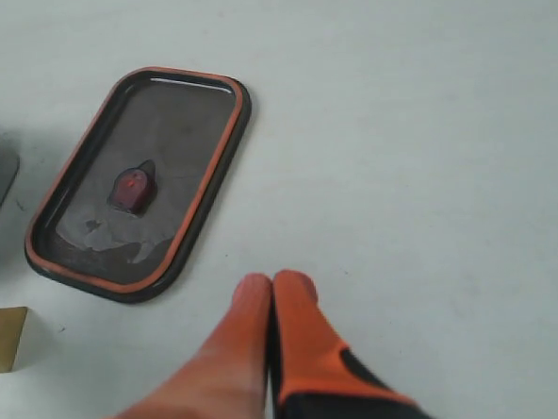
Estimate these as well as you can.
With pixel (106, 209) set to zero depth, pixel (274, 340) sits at -30.4 cm.
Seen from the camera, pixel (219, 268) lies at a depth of 35.8 cm.
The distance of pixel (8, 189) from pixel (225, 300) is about 25.0 cm.
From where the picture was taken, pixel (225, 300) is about 34.5 cm away.
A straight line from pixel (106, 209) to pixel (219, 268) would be 12.2 cm long.
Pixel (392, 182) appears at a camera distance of 35.6 cm.
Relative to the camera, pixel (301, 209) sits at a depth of 36.4 cm.
